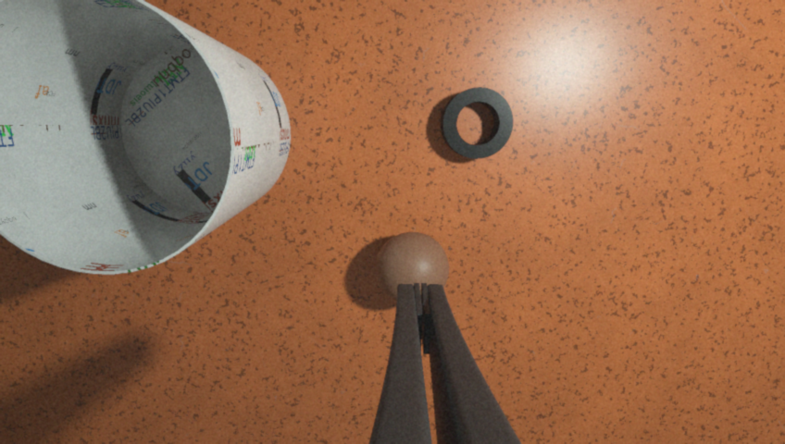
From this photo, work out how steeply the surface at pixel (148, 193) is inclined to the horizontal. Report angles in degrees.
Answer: 88°
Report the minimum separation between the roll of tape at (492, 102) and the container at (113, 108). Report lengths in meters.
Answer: 0.12 metres
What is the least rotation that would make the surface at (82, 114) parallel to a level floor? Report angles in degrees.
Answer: 89°
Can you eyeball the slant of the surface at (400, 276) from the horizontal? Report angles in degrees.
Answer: 22°
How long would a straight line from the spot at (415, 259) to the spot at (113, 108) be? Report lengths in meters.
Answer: 0.25 metres
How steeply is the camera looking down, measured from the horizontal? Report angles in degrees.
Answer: 78°
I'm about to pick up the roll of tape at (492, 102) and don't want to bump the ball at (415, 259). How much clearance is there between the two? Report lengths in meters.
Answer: 0.07 metres
